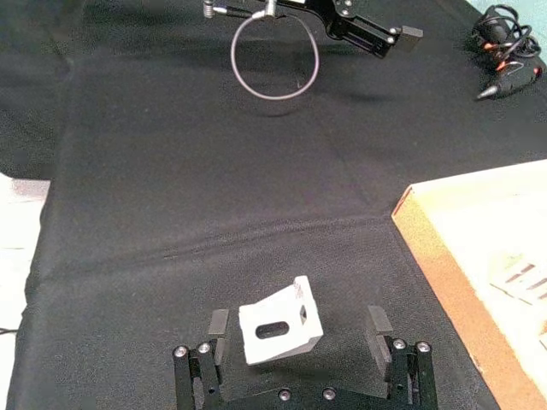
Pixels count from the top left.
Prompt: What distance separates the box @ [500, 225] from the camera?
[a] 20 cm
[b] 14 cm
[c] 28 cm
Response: c

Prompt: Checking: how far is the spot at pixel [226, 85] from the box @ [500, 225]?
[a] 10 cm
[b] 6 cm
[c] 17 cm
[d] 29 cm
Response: d

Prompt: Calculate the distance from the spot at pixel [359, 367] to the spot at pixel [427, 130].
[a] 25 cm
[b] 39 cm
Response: a

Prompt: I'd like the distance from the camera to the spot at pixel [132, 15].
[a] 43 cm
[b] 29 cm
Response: a

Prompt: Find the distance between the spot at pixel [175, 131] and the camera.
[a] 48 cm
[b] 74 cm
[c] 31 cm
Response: c

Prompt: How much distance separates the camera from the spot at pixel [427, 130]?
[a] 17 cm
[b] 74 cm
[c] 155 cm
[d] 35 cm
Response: d

